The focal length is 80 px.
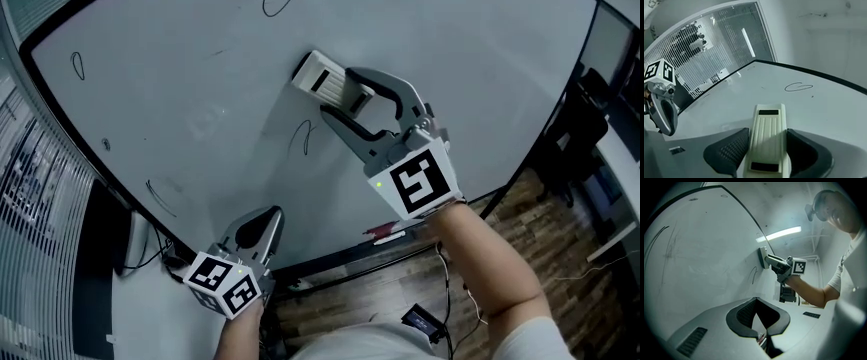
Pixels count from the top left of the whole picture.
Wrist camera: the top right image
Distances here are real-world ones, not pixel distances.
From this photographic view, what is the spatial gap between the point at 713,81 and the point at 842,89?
48.78 inches

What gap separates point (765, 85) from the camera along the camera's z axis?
0.806 feet

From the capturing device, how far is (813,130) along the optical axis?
0.322 ft

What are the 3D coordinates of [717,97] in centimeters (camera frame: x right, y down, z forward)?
(-15.0, 3.2, 30.3)

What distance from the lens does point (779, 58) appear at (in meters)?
1.398

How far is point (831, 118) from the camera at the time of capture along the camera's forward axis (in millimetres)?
94

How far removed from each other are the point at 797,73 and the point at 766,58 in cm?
114.4

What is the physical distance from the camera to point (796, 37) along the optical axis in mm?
1368

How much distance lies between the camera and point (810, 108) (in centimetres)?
13.0

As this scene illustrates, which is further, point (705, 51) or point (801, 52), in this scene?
point (801, 52)

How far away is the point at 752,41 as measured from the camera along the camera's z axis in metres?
1.079

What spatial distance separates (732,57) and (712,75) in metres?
0.353

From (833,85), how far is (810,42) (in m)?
2.232

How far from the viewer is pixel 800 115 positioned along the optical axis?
0.420 ft

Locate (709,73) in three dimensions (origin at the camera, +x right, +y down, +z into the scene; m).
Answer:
(-0.624, -0.202, 1.009)

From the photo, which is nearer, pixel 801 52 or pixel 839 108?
pixel 839 108

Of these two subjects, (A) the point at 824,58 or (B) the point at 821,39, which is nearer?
(B) the point at 821,39

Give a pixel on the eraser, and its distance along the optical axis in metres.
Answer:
[768,141], 0.087 metres
